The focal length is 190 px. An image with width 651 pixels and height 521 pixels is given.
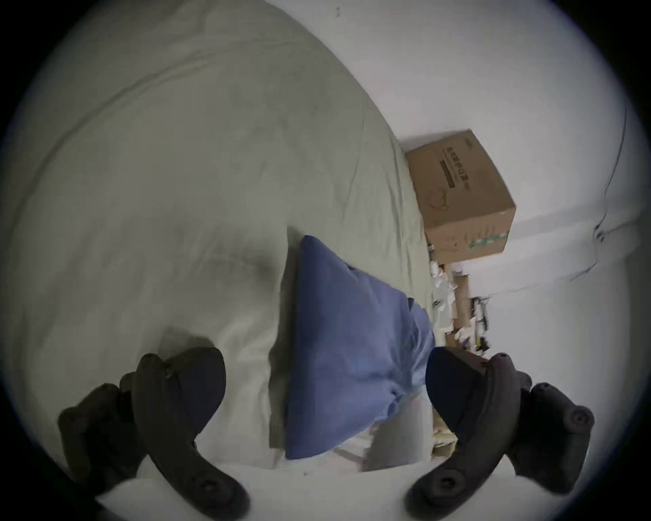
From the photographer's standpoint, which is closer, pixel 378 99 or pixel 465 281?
pixel 378 99

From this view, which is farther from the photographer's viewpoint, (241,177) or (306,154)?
(306,154)

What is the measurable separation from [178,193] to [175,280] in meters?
0.048

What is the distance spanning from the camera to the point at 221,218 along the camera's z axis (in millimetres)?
104

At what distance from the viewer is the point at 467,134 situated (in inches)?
31.20

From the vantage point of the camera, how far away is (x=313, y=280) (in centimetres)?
13.7

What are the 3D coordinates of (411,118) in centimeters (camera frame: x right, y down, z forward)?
(48.3, -80.7, 82.6)

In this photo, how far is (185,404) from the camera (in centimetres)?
4.3

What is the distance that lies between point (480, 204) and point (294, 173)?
3.059 ft

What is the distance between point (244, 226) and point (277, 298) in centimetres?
5.3

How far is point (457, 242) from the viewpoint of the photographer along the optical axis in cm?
89.5

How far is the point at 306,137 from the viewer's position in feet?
0.628

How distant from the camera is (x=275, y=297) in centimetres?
12.5

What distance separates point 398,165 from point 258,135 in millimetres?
645

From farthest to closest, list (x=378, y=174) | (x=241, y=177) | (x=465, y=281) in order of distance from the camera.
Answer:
1. (x=465, y=281)
2. (x=378, y=174)
3. (x=241, y=177)

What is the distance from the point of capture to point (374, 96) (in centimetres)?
73.8

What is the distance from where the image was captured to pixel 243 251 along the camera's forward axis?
0.369 feet

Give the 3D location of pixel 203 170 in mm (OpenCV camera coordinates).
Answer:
(-76, -57, 96)

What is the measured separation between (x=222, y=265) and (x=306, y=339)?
7.1cm

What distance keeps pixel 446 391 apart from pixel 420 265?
54.3 cm

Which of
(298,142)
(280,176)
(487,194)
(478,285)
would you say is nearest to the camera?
(280,176)

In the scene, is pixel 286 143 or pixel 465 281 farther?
pixel 465 281

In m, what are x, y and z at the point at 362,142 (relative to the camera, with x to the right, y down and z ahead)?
(0.076, -0.248, 0.350)
